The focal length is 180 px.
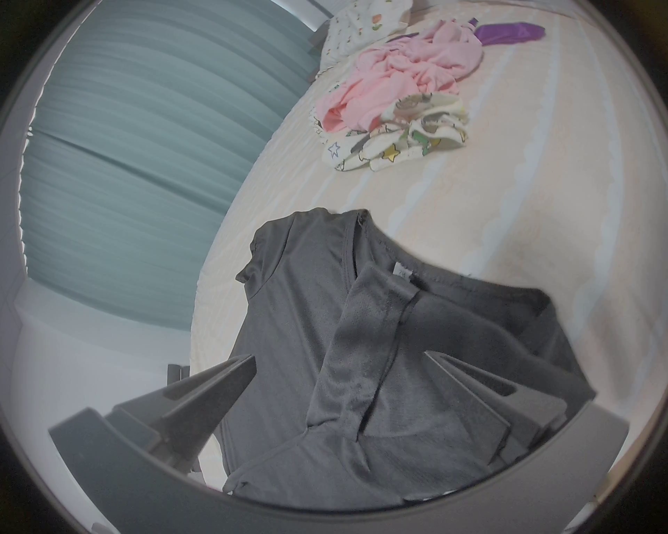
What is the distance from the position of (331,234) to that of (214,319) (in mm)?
543

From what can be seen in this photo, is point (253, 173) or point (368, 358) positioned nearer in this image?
point (368, 358)

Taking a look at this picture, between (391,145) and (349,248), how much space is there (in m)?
0.122

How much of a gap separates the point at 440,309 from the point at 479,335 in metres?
0.030

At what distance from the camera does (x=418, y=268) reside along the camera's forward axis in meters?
0.128

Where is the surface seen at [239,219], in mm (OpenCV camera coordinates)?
(-363, -183, 639)

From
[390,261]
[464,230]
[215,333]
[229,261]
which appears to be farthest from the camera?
[229,261]

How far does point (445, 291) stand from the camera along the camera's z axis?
4.32 inches

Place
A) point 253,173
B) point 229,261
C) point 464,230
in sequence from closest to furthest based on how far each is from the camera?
1. point 464,230
2. point 229,261
3. point 253,173

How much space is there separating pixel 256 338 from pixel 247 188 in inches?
29.35

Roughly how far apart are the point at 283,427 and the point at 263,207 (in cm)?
47.6

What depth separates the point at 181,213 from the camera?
46.16 inches

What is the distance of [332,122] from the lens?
0.755 ft

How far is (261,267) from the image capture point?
1.036ft

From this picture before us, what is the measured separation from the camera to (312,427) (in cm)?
13.9

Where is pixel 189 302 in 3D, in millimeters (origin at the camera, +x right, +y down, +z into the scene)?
(-1655, 401, 1711)

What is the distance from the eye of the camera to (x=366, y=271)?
0.475 ft

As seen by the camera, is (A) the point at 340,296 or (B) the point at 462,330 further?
(A) the point at 340,296

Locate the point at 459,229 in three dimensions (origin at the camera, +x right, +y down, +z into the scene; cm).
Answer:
(9.5, -2.8, 11.8)

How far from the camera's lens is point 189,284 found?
1593 millimetres

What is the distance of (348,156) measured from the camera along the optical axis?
0.671 ft

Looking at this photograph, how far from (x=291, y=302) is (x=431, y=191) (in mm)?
197

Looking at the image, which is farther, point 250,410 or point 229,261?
point 229,261
